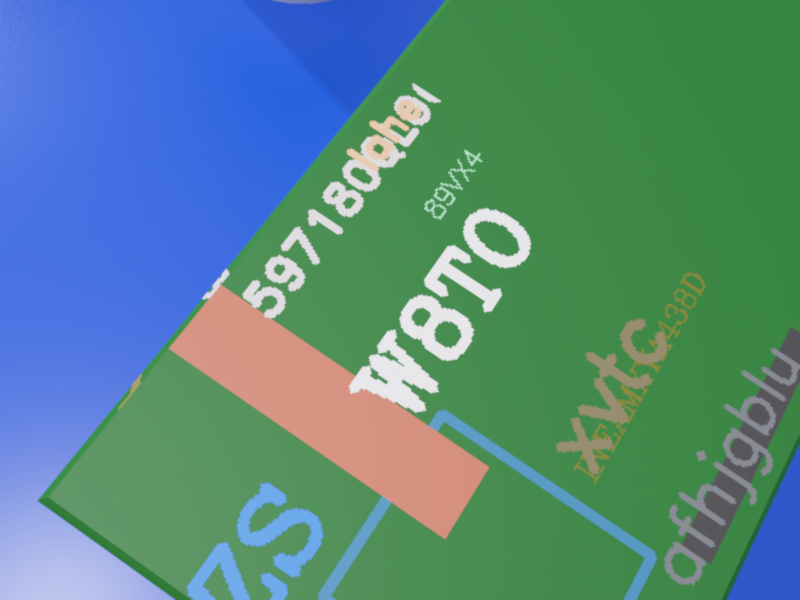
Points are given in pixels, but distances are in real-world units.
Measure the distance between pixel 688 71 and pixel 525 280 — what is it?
0.115 ft

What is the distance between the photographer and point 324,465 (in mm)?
85

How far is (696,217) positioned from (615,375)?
0.02 meters

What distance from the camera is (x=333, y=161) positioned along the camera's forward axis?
9.6 cm

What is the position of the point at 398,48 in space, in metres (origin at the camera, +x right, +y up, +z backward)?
(-0.001, 0.100, -0.354)

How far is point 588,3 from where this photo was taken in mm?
108

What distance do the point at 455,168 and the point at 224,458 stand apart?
1.55 inches

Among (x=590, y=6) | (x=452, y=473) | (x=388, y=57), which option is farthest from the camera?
(x=388, y=57)

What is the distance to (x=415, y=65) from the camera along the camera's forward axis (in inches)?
4.00

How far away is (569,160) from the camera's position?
10.0 centimetres

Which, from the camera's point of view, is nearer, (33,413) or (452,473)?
(452,473)

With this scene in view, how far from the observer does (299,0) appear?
35.3 centimetres

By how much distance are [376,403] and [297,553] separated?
16 millimetres

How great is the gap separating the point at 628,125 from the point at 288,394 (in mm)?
50

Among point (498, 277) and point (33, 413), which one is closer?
point (498, 277)

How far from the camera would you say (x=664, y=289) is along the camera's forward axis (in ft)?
0.32

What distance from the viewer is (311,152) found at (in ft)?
1.09

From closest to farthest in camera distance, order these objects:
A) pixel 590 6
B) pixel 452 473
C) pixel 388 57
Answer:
pixel 452 473 → pixel 590 6 → pixel 388 57

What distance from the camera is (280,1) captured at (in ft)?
1.16

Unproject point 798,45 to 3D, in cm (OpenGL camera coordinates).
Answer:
(4.9, 3.1, -11.0)

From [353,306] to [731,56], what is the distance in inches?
2.24

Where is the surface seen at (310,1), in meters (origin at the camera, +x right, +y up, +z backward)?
(-0.035, 0.118, -0.354)
